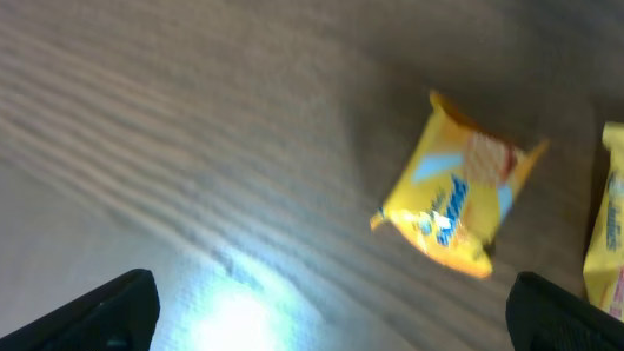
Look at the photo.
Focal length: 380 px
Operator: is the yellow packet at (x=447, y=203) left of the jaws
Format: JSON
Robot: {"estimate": false}
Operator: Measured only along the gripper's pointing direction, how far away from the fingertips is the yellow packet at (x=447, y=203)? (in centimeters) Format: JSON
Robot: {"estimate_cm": 8.2}
